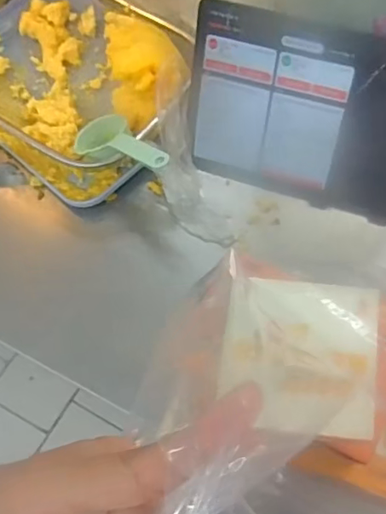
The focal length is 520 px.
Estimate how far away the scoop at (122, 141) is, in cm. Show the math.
Endpoints: (73, 142), (170, 159)
Real size: about 10.1 cm
Apparent size = sqrt((170 - 73)^2 + (159 - 142)^2) = 98 px
Distance = focal length * real size / apparent size = 520 * 10.1 / 98 = 53.6 cm
